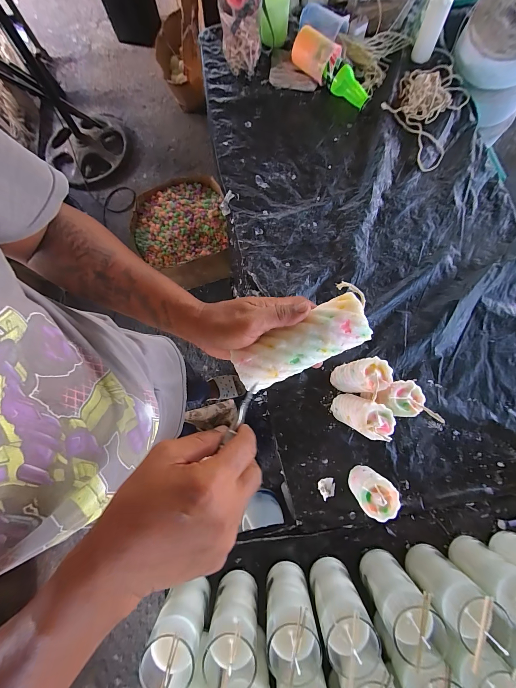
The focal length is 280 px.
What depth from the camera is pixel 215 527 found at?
0.578ft

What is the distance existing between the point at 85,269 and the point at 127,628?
4.703 ft

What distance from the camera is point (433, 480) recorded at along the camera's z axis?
0.496 m

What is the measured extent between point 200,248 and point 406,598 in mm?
1195

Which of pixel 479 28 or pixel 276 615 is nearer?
pixel 276 615

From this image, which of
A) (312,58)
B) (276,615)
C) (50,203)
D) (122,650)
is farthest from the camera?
(122,650)

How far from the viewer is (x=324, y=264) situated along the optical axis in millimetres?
588

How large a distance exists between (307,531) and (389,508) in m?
0.179

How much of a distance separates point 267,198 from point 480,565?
2.499 ft

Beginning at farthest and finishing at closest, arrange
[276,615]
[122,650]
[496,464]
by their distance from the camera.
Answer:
1. [122,650]
2. [496,464]
3. [276,615]

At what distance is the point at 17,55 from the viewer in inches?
57.00

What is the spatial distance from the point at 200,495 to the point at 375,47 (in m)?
1.024

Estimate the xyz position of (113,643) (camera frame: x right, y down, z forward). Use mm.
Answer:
(-551, 1141, 1054)

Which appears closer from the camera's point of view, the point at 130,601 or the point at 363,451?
the point at 130,601

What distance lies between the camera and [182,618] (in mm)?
372

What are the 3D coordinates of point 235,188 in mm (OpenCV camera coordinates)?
(-51, -351, 624)

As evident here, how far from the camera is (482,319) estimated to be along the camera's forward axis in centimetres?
55.5

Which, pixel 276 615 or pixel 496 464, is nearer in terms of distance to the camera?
pixel 276 615

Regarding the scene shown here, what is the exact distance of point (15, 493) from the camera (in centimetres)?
20.7

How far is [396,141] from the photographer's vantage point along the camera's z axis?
643mm

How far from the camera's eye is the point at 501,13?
2.109ft

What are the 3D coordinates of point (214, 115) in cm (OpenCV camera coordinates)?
(-10.5, -54.3, 65.8)

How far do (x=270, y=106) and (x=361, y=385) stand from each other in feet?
2.294
